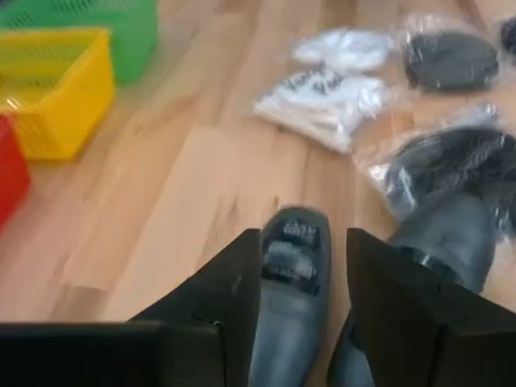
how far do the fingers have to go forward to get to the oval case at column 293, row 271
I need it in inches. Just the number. 2.0
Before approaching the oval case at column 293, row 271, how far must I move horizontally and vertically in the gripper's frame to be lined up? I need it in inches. left by 0.1 / down by 1.7
